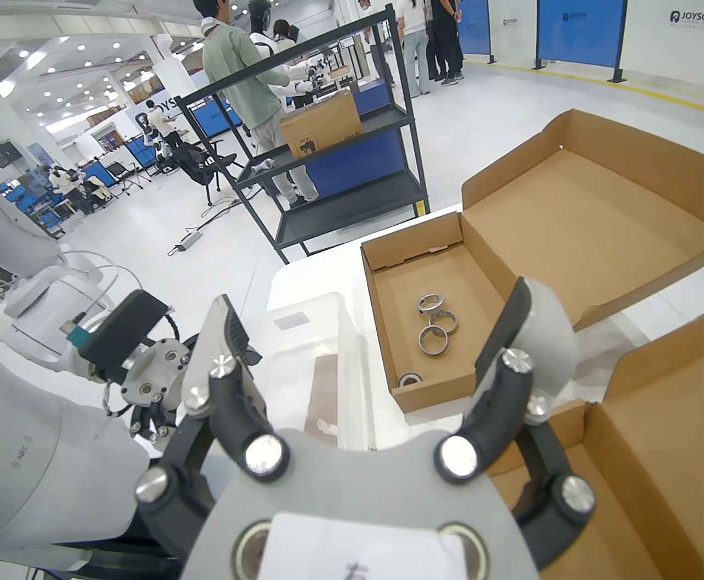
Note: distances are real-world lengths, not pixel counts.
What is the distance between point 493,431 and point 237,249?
272.6 centimetres

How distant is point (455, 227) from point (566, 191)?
7.34 inches

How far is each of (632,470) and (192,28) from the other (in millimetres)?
8767

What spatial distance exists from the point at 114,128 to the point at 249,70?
264.83 inches

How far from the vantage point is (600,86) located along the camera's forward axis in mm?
2561

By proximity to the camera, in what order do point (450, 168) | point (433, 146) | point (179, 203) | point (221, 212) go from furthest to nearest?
point (179, 203) > point (221, 212) > point (433, 146) > point (450, 168)

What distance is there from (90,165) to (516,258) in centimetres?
717.8

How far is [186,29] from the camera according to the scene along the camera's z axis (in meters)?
5.265

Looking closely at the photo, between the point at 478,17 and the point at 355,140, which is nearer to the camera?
the point at 355,140

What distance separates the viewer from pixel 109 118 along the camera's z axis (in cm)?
497.3

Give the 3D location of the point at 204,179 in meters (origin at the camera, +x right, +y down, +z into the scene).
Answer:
(-2.247, -1.362, 3.587)

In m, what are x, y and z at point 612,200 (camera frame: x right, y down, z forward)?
(0.344, -0.104, 0.355)

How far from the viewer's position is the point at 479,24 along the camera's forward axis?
4.296 metres

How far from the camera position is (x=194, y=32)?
5406 mm

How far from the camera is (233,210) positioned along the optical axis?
324.6cm

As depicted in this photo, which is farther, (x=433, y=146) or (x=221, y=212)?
(x=221, y=212)

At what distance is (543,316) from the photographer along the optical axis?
82mm

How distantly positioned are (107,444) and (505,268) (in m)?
0.694

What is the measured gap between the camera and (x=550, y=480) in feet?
0.212

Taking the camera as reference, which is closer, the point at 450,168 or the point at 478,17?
the point at 450,168

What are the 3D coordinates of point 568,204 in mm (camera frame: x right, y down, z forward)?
(308, -109, 394)

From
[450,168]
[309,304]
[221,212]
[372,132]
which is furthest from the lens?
[221,212]

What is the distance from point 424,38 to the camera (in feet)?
12.736
